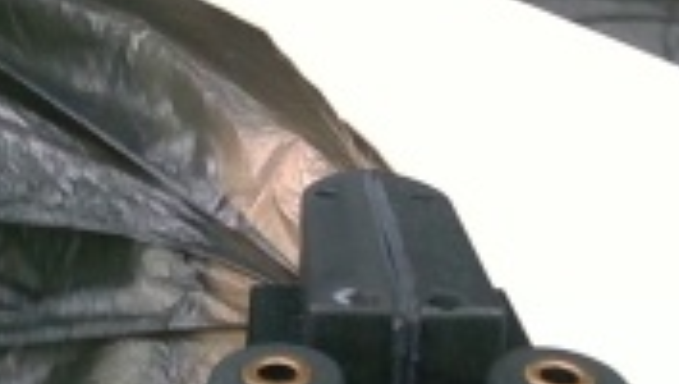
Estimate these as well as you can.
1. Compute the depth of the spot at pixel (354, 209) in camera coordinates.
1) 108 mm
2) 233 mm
1)
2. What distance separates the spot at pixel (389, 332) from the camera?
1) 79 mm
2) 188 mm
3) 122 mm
1)
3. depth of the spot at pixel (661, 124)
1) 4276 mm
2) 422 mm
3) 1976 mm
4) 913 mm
2)
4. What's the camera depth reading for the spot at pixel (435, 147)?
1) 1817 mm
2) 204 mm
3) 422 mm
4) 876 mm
3)
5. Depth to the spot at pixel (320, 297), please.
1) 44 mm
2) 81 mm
2)
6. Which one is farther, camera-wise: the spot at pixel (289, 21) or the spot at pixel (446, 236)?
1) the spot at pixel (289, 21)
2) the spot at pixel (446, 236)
1)
